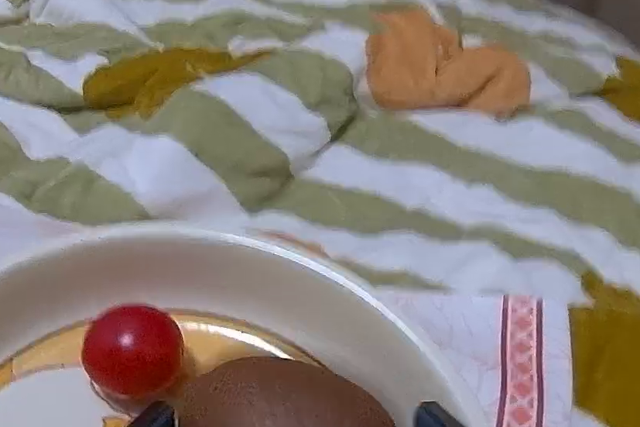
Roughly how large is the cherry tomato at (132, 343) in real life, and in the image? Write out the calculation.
Actual size ~ 2.9 cm
Edges: (132, 304), (132, 397)
Size in pixels = 397 - 304 = 93 px
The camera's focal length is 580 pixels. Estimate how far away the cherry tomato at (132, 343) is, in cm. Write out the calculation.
Depth = focal length * actual size / size in pixels = 580 * 2.9 / 93 = 18.1 cm
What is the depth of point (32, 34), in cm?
67.3
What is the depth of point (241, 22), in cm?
70.7
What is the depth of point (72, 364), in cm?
19.1
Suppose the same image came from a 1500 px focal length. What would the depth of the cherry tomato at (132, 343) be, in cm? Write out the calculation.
Depth = focal length * actual size / size in pixels = 1500 * 2.9 / 93 = 46.8 cm
